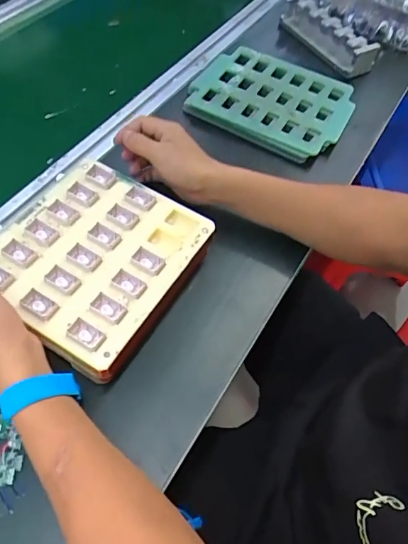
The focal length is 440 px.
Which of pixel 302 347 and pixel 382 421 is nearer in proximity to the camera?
pixel 382 421

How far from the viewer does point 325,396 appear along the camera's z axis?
493 mm

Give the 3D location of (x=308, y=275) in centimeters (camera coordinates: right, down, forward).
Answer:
(14.6, 0.5, 61.4)

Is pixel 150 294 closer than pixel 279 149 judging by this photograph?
Yes

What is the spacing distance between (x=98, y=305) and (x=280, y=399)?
27.3cm

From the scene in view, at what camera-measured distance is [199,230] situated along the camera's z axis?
1.534 ft

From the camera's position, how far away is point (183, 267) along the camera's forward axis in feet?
1.467

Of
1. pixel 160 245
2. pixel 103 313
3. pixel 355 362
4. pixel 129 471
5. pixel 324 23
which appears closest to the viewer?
pixel 129 471

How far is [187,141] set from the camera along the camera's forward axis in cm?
48.1

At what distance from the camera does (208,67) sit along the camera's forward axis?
696 mm

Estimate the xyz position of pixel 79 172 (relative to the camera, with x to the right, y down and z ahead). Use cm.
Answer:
(-14.1, -11.2, 49.1)

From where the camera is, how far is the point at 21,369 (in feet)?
1.113

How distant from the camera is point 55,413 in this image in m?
0.332

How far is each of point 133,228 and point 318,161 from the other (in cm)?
30.2

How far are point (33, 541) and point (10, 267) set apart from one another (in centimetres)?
23.8

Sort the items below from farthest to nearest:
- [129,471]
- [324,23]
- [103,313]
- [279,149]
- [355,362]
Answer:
[324,23] > [279,149] > [355,362] > [103,313] > [129,471]

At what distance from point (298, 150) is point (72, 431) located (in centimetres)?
46.1

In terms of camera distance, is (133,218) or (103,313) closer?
(103,313)

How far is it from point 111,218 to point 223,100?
0.291 meters

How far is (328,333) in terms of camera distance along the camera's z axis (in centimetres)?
61.3

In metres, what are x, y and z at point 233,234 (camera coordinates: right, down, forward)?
(0.034, -0.045, 0.519)

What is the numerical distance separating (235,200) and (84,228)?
0.170m

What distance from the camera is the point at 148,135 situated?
0.510m
